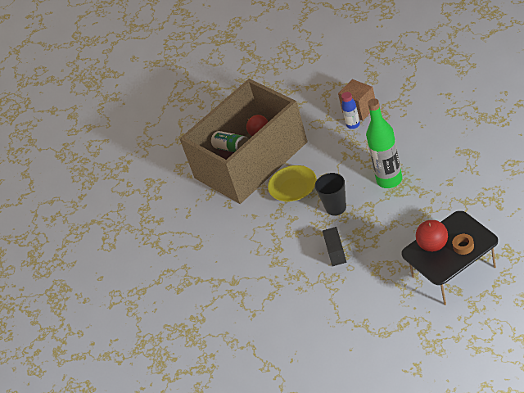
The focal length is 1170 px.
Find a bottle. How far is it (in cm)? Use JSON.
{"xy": [382, 148], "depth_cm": 322.6}
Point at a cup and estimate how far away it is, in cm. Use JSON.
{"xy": [332, 192], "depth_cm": 333.2}
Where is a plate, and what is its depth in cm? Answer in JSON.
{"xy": [291, 183], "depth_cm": 343.4}
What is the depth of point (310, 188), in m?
3.387
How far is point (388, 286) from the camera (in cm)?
309.7
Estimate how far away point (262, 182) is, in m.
3.465
